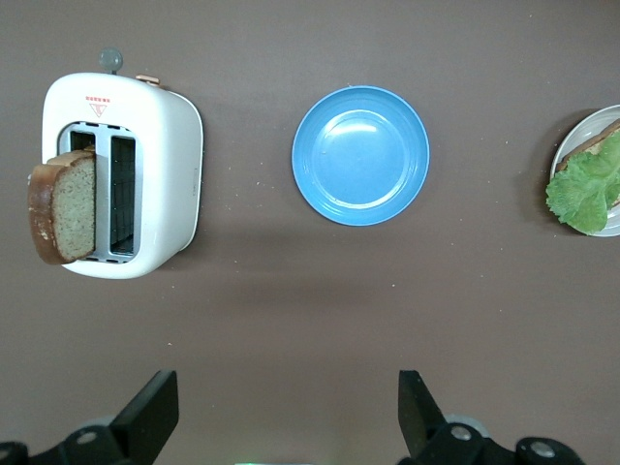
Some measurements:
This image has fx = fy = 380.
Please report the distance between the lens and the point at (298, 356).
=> 633 mm
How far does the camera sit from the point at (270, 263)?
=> 595 mm
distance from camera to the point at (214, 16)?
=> 511 mm
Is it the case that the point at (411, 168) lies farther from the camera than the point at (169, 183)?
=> Yes
